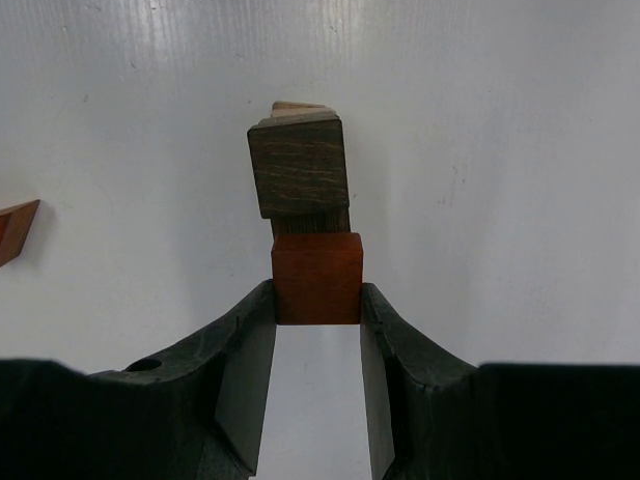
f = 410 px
the reddish-brown block near (x=316, y=278) or the point at (x=444, y=200) farther away - the point at (x=444, y=200)
the reddish-brown triangular wedge near (x=8, y=231) z-depth - 23.1cm
the point at (x=438, y=199) vs the point at (x=268, y=150) nearer - the point at (x=268, y=150)
the point at (x=302, y=439) z distance from camera - 33.2cm
range to the point at (x=581, y=230) - 27.9cm
